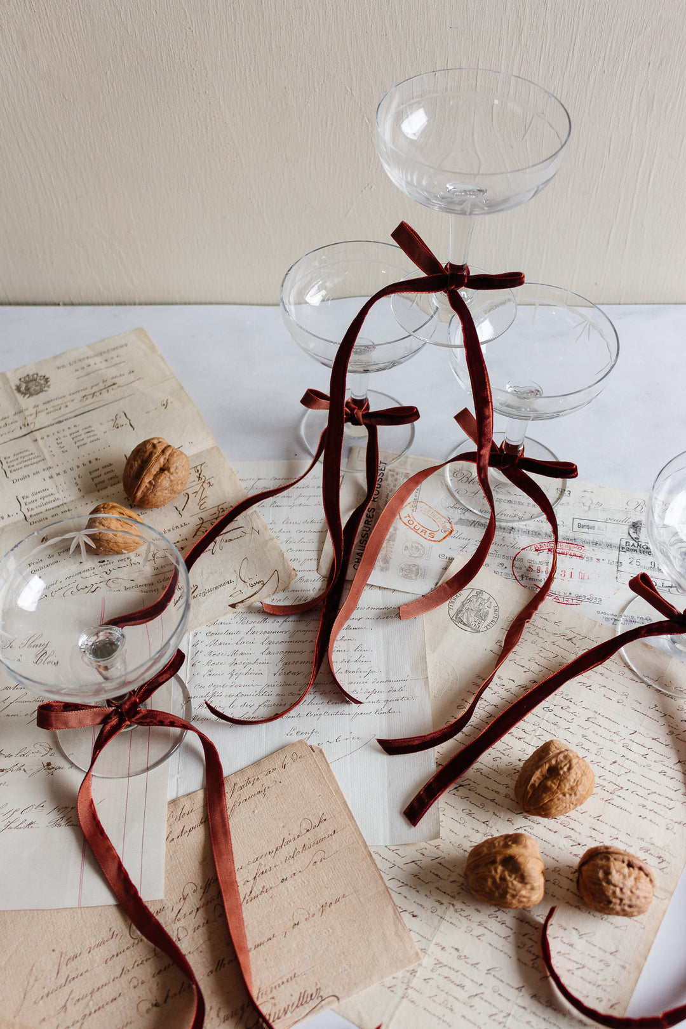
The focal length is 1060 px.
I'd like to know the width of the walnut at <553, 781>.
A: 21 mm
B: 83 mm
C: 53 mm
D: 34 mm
D: 34 mm
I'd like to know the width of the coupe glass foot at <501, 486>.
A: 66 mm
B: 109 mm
A: 66 mm
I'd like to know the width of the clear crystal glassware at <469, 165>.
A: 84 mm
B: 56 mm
A: 84 mm
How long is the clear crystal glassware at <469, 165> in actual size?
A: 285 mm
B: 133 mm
B: 133 mm
